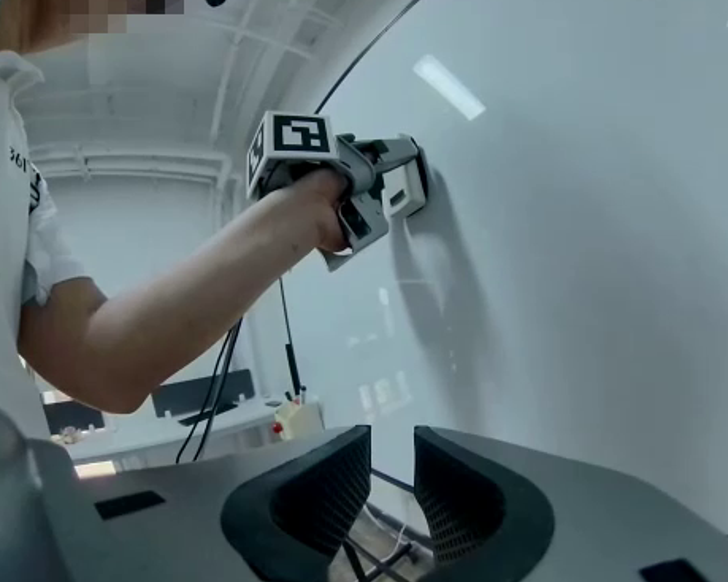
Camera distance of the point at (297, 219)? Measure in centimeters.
21.6

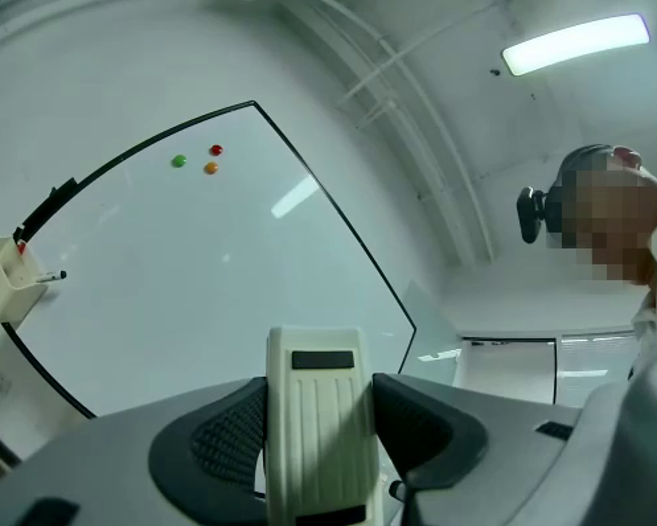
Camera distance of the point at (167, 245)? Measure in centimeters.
36.6

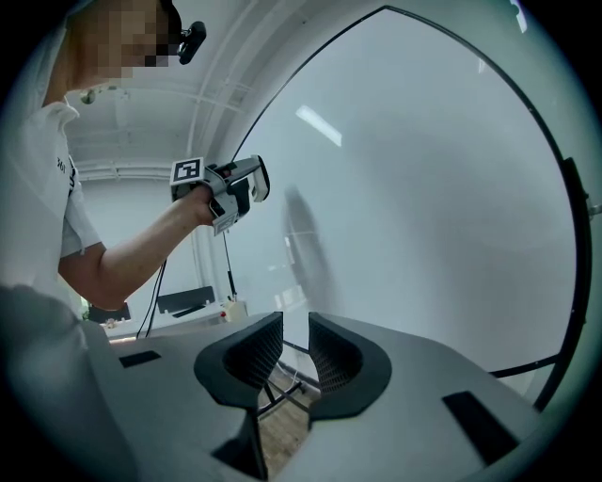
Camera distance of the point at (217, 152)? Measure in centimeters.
233.3

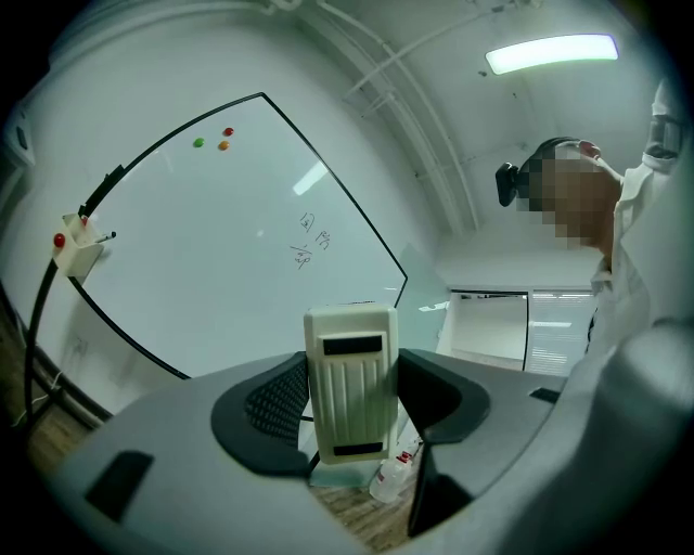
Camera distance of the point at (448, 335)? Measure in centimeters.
254.4

